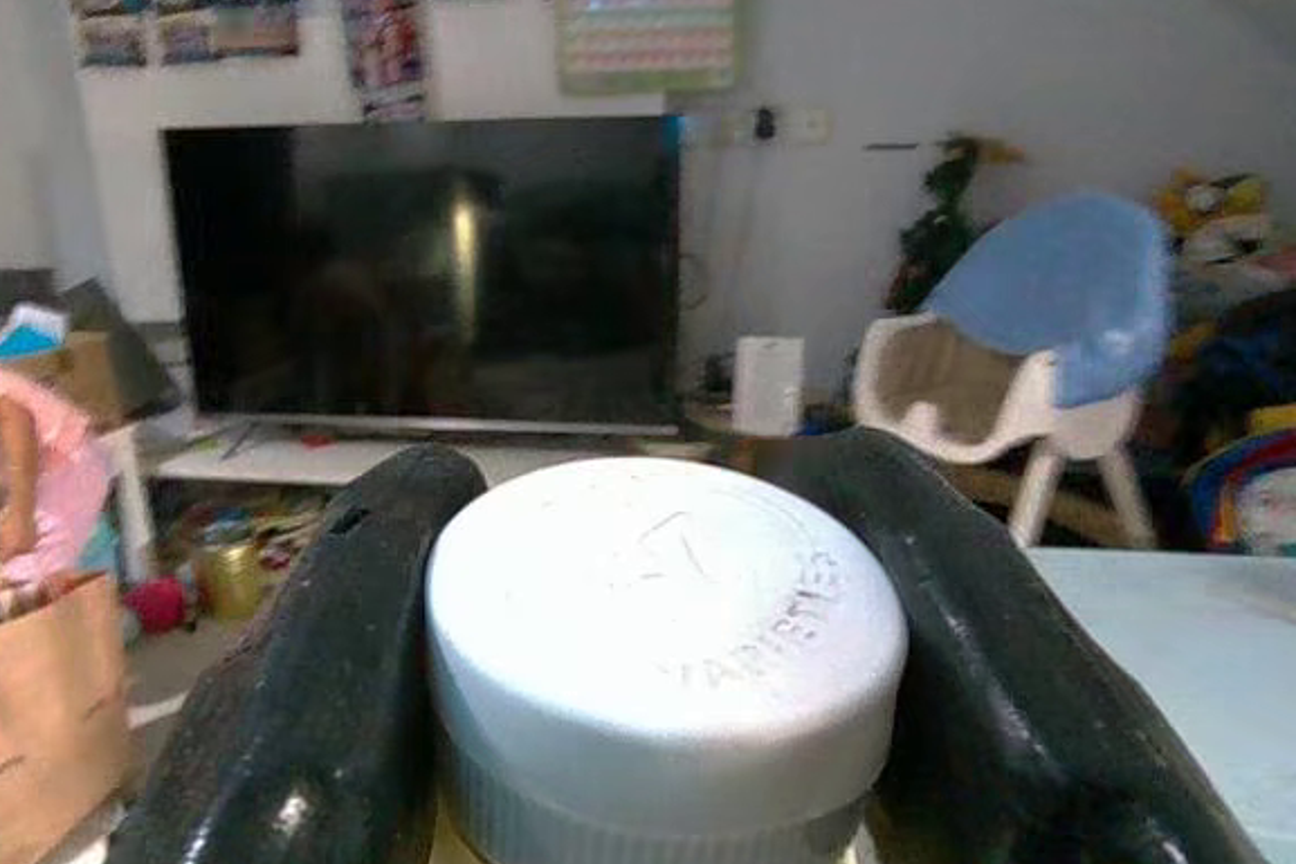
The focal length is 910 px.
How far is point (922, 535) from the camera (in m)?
0.068
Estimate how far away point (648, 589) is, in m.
0.068
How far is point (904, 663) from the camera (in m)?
0.063
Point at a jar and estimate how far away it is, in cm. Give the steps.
Position in the image: (656, 732)
Opposite edges: (435, 717), (889, 720)
Size in pixels = √((889 − 435)² + (720 − 717)²) = 454 px
True size ≈ 3.1 cm
Distance = focal length × true size ÷ size in pixels = 910 × 3.1 ÷ 454 = 6.2 cm
